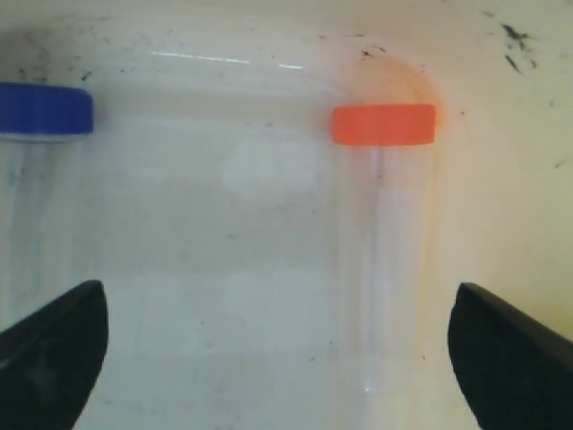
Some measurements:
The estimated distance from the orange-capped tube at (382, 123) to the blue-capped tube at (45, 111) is 0.107 m.
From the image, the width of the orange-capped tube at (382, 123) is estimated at 0.036 m.
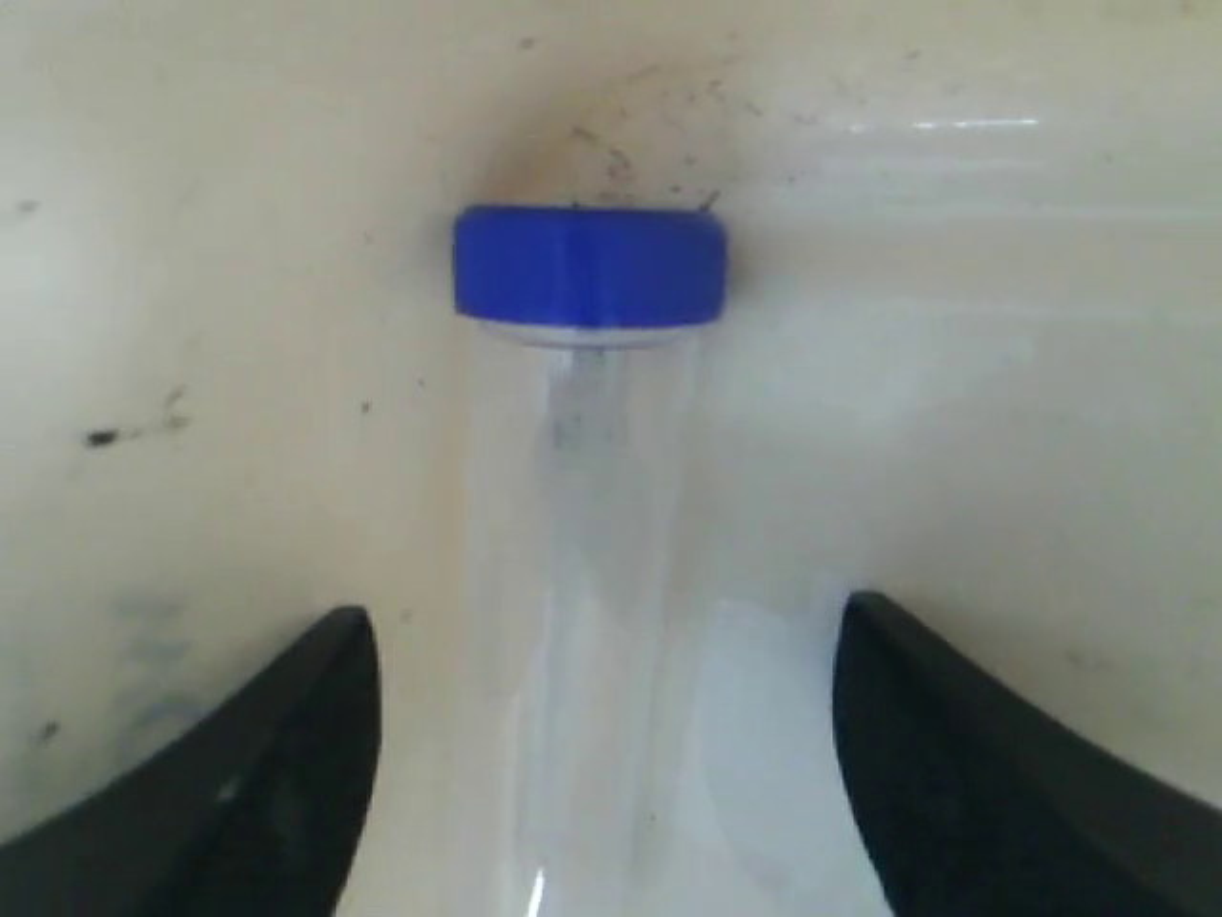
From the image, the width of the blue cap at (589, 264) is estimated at 0.012 m.
